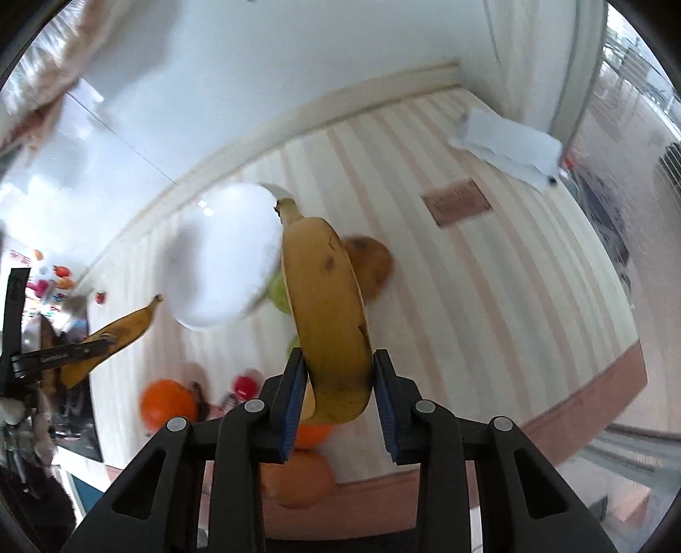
depth of the spot at pixel (188,222) = 0.35m.
the spot at pixel (205,340) distance from lens = 0.31m.
sensor-to-spot at pixel (471,316) distance = 0.22m.
camera range to the spot at pixel (442,376) = 0.22m.
the spot at pixel (225,103) observed depth = 0.29m.
depth of the spot at pixel (449,302) = 0.23m.
the spot at pixel (162,121) depth (from camera) = 0.27m.
